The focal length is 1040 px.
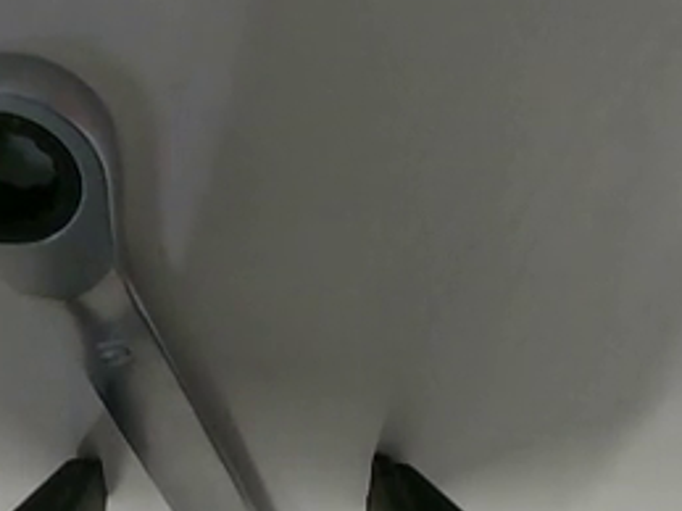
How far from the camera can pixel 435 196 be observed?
111mm

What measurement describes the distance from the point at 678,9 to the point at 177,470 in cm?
8.2

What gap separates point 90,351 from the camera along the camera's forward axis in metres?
0.123

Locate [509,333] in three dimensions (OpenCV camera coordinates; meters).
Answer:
(0.020, 0.009, 0.124)

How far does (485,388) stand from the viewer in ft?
0.426

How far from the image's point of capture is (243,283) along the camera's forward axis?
0.390 feet

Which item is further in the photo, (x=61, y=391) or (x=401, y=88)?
(x=61, y=391)

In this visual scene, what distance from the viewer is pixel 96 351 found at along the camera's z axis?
123mm

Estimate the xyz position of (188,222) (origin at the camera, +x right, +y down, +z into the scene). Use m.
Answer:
(-0.017, -0.004, 0.113)

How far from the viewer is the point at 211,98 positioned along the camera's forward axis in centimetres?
10.4

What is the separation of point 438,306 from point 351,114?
2.8cm

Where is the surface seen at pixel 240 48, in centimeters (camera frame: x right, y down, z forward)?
(-1.0, -2.0, 10.0)

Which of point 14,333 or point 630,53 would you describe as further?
point 14,333

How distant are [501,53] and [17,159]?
50 mm

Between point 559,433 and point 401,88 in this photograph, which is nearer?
point 401,88

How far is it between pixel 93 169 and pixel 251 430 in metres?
0.047

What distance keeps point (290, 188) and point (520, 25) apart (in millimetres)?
28

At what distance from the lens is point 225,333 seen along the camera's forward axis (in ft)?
0.406

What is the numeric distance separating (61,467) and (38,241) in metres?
0.038

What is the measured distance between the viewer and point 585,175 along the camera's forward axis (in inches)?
4.32

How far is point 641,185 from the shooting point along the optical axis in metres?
0.110
